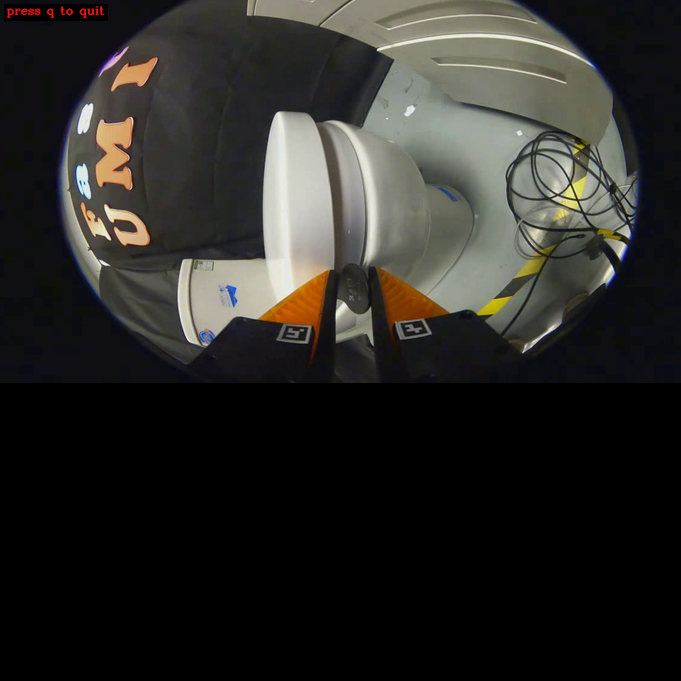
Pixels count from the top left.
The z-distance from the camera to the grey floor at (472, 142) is 44.6 centimetres.
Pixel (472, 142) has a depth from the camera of 44.3 centimetres.
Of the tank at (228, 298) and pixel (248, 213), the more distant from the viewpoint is pixel (248, 213).
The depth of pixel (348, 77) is 101.6 centimetres.
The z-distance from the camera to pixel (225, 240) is 118.3 centimetres.
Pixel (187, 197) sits 88.6 centimetres from the camera.
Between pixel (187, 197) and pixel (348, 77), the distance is 128.9 centimetres.
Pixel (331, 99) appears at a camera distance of 106.4 centimetres.
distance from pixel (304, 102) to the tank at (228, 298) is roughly 110.5 centimetres
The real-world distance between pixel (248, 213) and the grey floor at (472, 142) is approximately 127.6 centimetres.
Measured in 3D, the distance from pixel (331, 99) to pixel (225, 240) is 130.0 centimetres.
